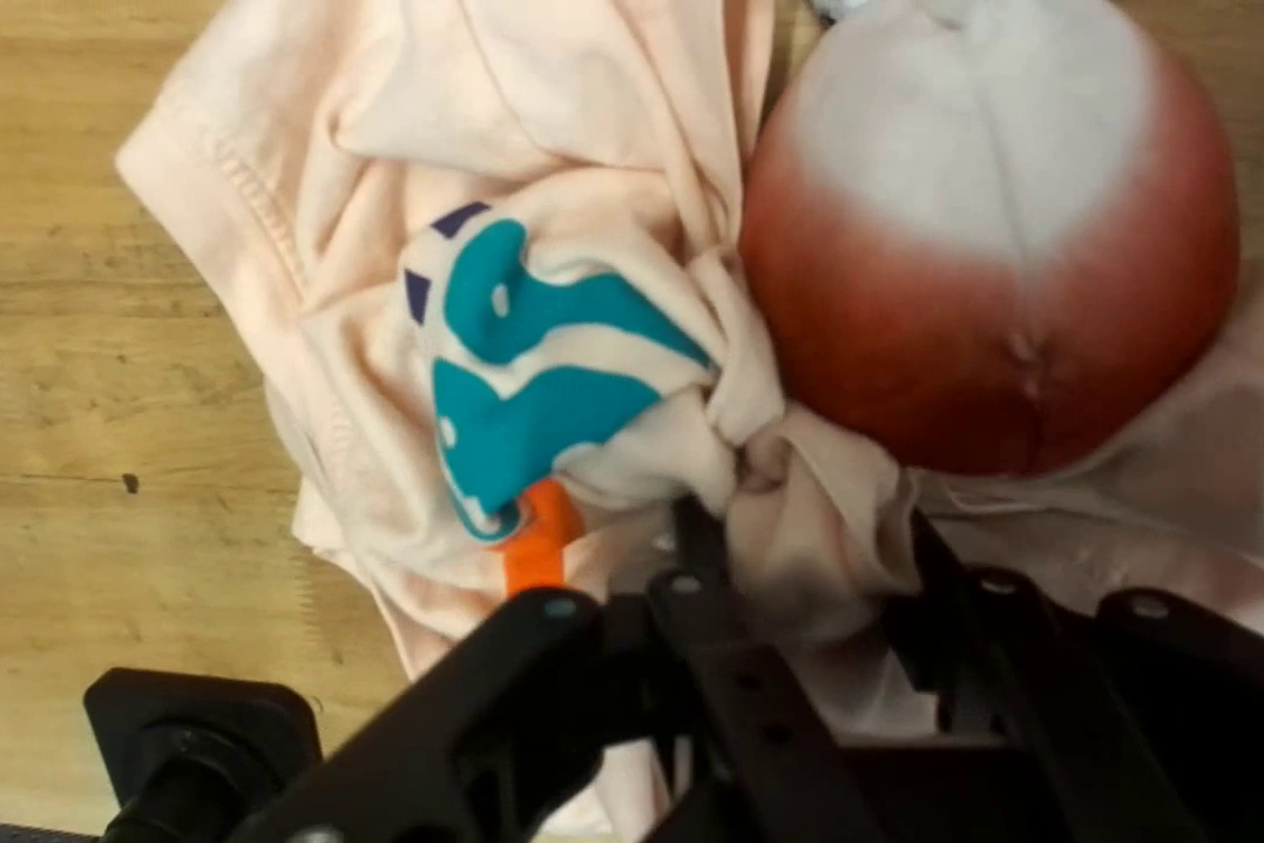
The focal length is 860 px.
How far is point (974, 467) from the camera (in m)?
0.152
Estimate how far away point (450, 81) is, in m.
0.155
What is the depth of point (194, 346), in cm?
22.6
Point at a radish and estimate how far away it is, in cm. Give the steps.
Location: (989, 258)
Endpoints: (743, 238), (1238, 238)
Span in the image = 1238 - 743 = 495 px
True span ≈ 8.0 cm
Depth = focal length × true span / span in the image = 860 × 8.0 / 495 = 13.9 cm
